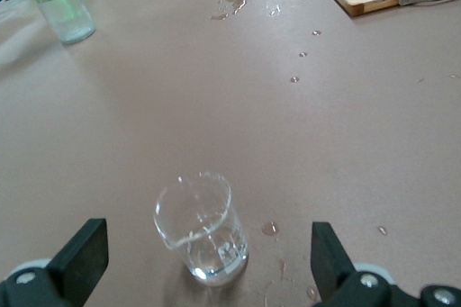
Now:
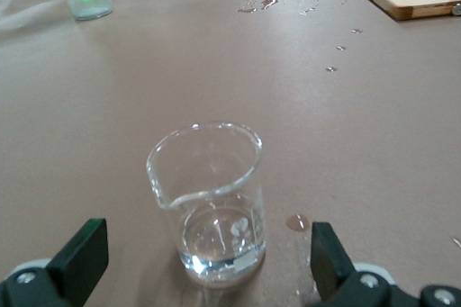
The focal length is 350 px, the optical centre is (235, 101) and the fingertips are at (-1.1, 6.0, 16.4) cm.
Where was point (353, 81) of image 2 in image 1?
[313, 91]
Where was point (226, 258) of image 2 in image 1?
[220, 266]
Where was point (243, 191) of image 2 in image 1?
[224, 223]
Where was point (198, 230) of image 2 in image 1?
[198, 247]
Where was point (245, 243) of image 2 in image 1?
[230, 257]
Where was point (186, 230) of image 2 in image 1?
[190, 253]
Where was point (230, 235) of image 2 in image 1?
[218, 254]
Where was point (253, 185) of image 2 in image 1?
[230, 218]
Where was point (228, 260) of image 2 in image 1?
[221, 267]
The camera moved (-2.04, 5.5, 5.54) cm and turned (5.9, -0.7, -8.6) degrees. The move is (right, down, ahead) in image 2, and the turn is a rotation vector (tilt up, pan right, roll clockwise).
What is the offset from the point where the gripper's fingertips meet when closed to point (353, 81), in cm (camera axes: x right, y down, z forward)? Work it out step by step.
Same point in image 1: (313, 91)
Lens distortion: small
With the camera's turn undone = (313, 91) rotated by (-5.9, 0.7, 8.6) degrees = (316, 139)
Shift in y = 139 - 81 = 58 px
Pixels from centre = 139 - 101 = 38 px
Depth = (focal length * move down - pixels from centre * move ahead) / shift = (350 * 5.5 - 38 * 5.54) / 58 = (1925 - 210.52) / 58 = 1714.48 / 58 = 29.6 cm
Right of the camera = (x - centre x) * depth / focal length = (353 - 235) * 29.6 / 350 = 10.0 cm
Down from the camera = (y - centre y) * depth / focal length = (81 - 101) * 29.6 / 350 = -1.7 cm
From the fingertips = (right, down, depth) - fingertips = (10.0, -1.7, 29.6) - (-1.1, 6.0, 16.4) = (11.1, -7.7, 13.2) cm
Between the fingers? no
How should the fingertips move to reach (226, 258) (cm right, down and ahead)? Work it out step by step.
Same point in image 1: (220, 266)
Lens distortion: small
With the camera's turn undone = (220, 266) rotated by (-5.9, 0.7, 8.6) degrees = (195, 308)
Shift in y = 308 - 258 = 50 px
Pixels from centre = 308 - 101 = 207 px
Depth = (focal length * move down - pixels from centre * move ahead) / shift = (350 * 5.5 - 207 * 5.54) / 50 = (1925 - 1146.78) / 50 = 778.22 / 50 = 15.6 cm
Right of the camera = (x - centre x) * depth / focal length = (226 - 235) * 15.6 / 350 = -0.4 cm
Down from the camera = (y - centre y) * depth / focal length = (258 - 101) * 15.6 / 350 = 7.0 cm
From the fingertips = (right, down, depth) - fingertips = (-0.4, 7.0, 15.6) - (-1.1, 6.0, 16.4) = (0.7, 1.0, -0.8) cm
Between the fingers? yes
